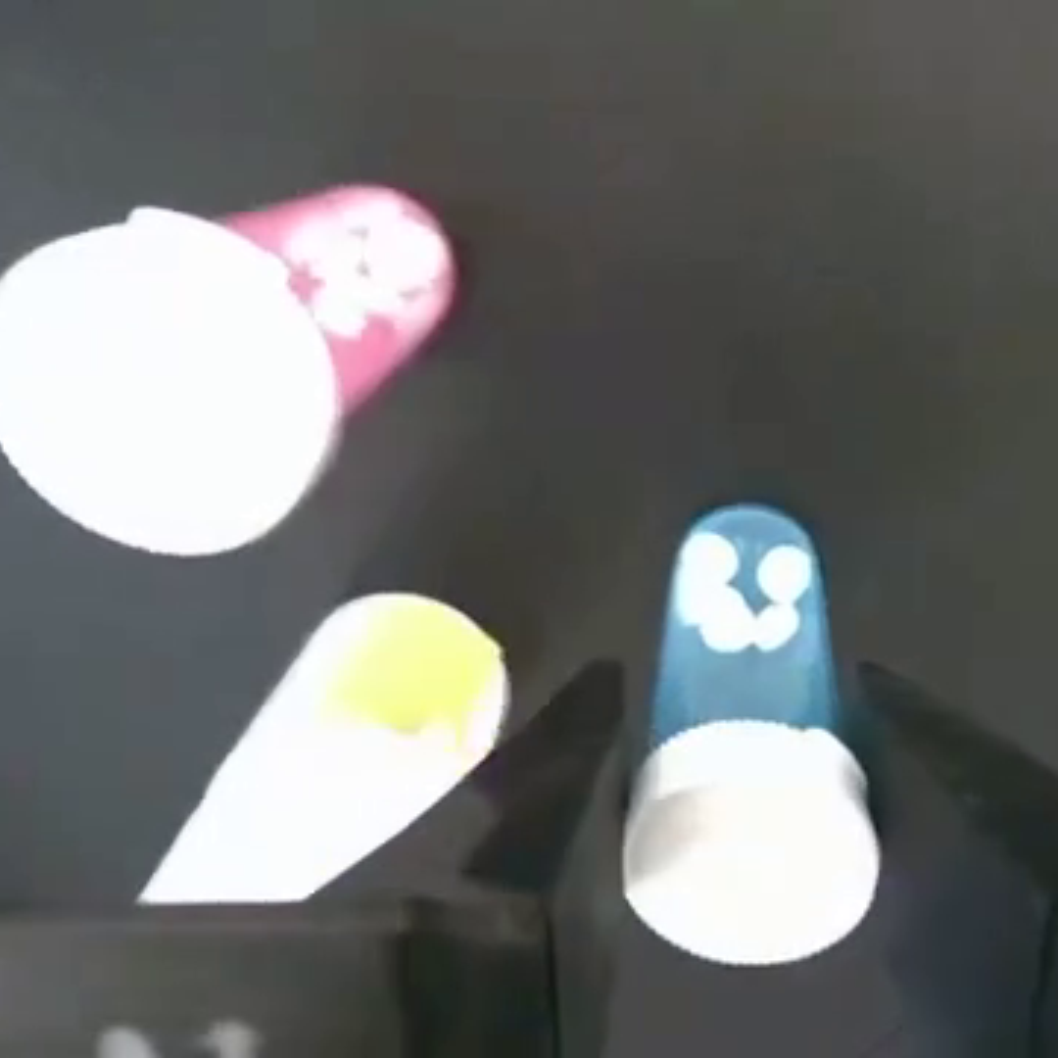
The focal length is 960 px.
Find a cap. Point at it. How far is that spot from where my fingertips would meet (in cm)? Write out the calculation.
Where the fingertips would meet: pixel (740, 705), depth ≈ 11.0 cm
Cap: pixel (151, 357), depth ≈ 7.3 cm
Forward = object depth - fingertip depth = 7.3 - 11.0 = -3.7 cm
Right of the fingertips ≈ -4.9 cm
Down from the fingertips ≈ -3.3 cm
Total distance = √(forward² + right² + down²) = √((-3.7)² + (-4.9)² + (-3.3)²) = 7.0 cm
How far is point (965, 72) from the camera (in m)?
0.113
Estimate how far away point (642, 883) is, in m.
0.083
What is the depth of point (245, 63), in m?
0.115
